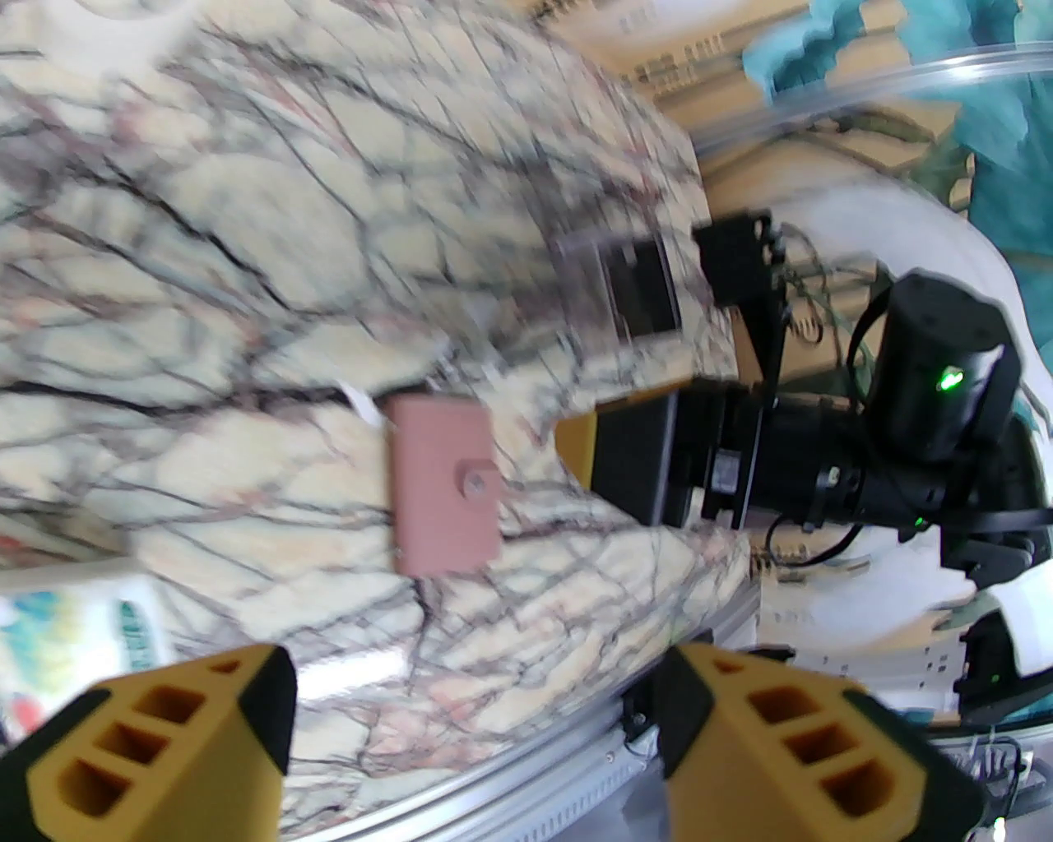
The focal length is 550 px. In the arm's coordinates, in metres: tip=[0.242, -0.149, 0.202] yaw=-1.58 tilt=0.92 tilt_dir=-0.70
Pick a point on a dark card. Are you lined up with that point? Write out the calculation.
Dark card: at (642, 289)
Spot straight below the gripper: (191, 555)
Gap right in the image: about 0.333 m
Gap up in the image: about 0.211 m
Image right, in the arm's axes = (cos(yaw), sin(yaw)) = (cos(-1.58), sin(-1.58)) = (-0.009, -1.000)
Image up, in the arm's axes = (-sin(yaw), cos(yaw)) = (1.000, -0.009)
Move = gap right * image right + gap up * image up = 0.333 * (-0.009, -1.000) + 0.211 * (1.000, -0.009) = (0.208, -0.335) m
Target = tip + move = (0.242, -0.149) + (0.208, -0.335) = (0.450, -0.484) m
Length of the move = sqrt(0.208^2 + (-0.335)^2) = 0.394 m
Lined up (within 0.02 m)? 0.394 >= 0.02, so no
